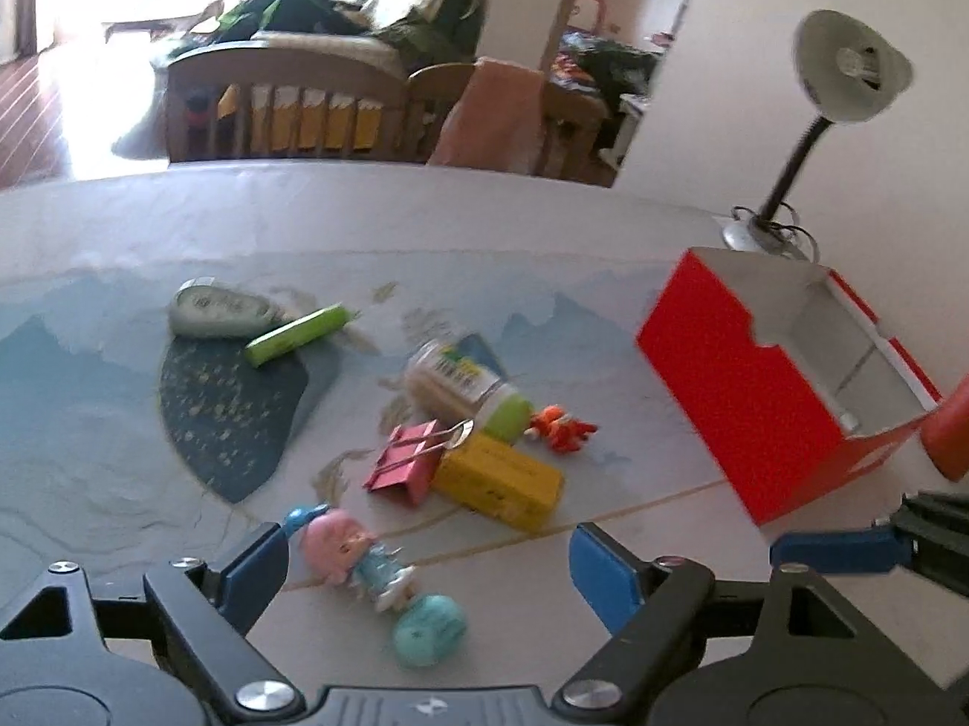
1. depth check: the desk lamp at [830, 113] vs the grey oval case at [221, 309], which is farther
desk lamp
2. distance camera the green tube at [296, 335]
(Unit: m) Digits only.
0.367
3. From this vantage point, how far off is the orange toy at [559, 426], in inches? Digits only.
14.3
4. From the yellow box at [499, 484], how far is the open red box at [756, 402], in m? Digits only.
0.210
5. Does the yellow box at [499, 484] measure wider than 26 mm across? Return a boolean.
True
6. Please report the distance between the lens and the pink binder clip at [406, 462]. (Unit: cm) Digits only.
30.6
